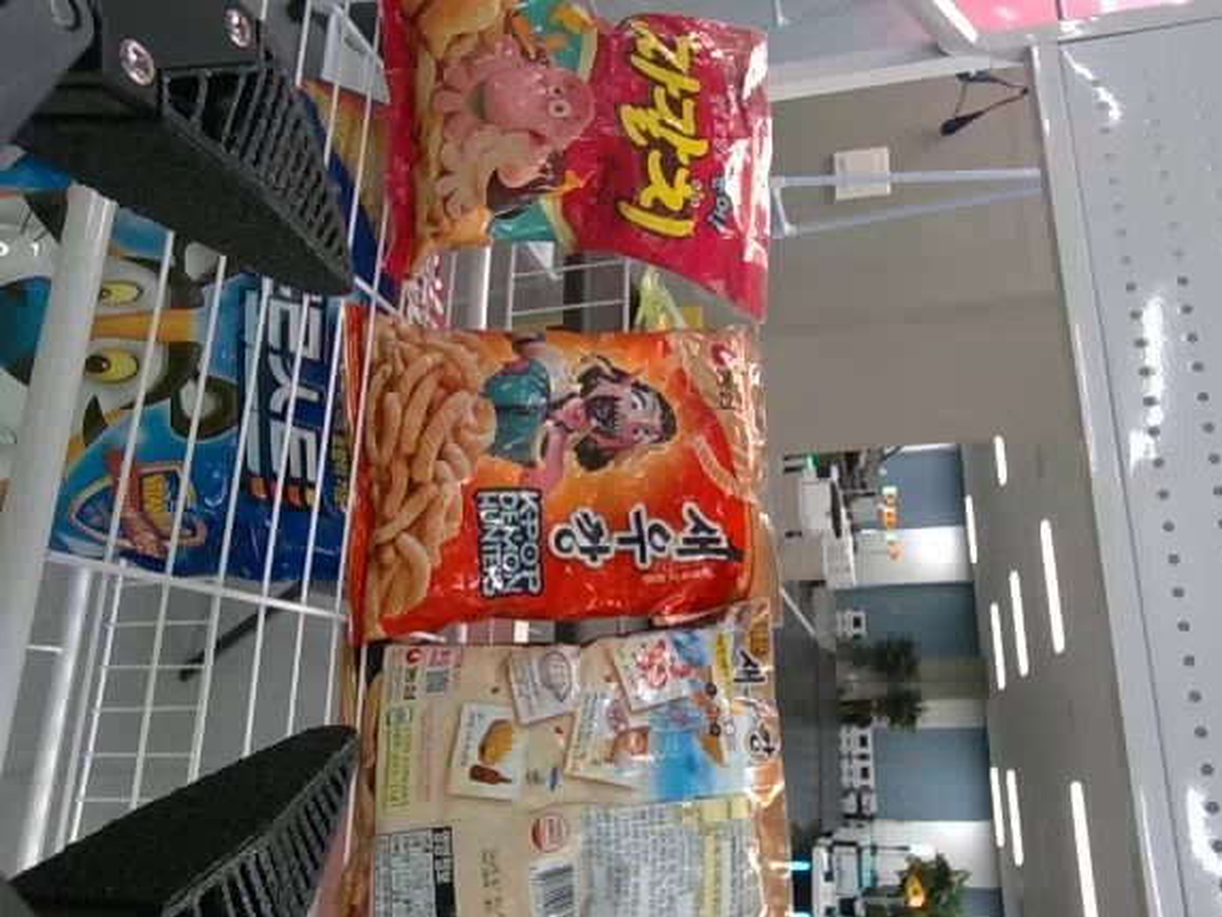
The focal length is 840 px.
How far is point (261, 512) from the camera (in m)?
0.423
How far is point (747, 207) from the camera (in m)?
0.481
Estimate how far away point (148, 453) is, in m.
0.407
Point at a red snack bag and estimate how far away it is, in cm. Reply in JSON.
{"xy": [561, 126], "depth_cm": 41.8}
